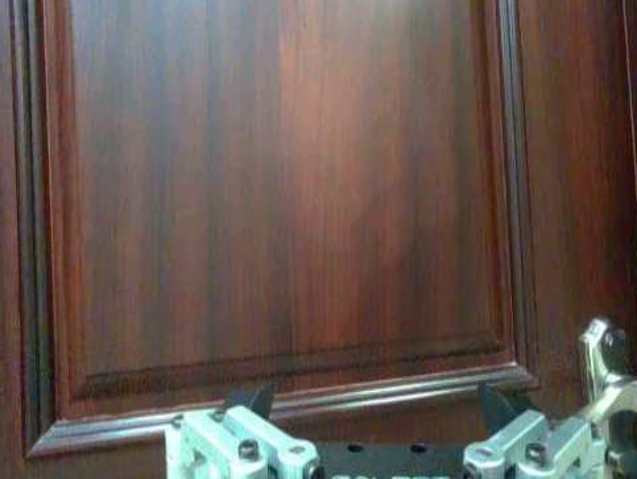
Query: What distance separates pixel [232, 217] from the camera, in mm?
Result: 377 mm
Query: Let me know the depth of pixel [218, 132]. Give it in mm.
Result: 381 mm
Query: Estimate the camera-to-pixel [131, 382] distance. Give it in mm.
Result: 365 mm
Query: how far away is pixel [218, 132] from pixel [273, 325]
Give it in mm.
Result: 133 mm
